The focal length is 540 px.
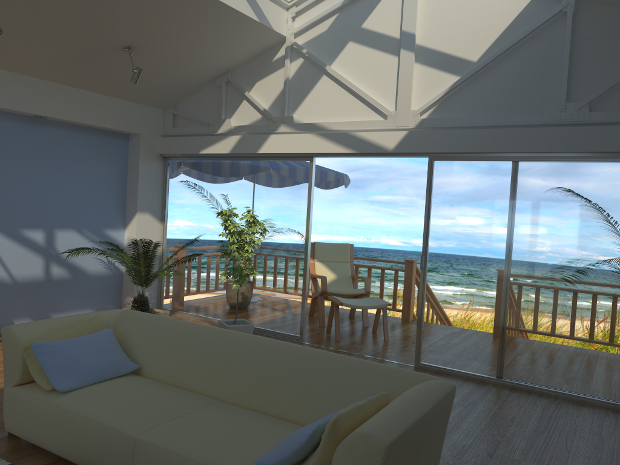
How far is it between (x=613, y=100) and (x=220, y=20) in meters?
3.51

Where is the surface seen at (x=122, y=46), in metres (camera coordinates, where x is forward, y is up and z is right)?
(5.15, 1.78, -1.80)

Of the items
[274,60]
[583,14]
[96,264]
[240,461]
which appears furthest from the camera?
[96,264]

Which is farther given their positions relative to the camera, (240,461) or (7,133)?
(7,133)

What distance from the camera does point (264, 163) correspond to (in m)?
6.01

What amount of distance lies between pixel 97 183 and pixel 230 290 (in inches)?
78.0

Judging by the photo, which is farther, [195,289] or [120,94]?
[195,289]

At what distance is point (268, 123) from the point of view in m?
5.95

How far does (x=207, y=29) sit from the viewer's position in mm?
5250

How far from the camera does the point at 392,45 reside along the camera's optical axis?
17.0ft

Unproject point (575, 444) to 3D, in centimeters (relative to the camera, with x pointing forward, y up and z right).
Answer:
(348, -138, 172)

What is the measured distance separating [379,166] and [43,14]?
8290 millimetres

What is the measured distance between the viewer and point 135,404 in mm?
2792

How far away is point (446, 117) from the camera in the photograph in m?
4.86

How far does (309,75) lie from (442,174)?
5.97 ft

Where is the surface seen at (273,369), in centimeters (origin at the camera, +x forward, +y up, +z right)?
(290, -74, -20)

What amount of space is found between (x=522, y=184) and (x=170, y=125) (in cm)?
422

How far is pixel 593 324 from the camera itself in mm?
4278

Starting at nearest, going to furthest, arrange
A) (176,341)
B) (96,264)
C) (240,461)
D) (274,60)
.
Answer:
(240,461) < (176,341) < (274,60) < (96,264)

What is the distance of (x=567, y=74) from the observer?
433cm

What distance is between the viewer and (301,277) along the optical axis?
576 cm

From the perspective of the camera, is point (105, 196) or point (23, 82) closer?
point (23, 82)

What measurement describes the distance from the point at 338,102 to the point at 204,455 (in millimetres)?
3992
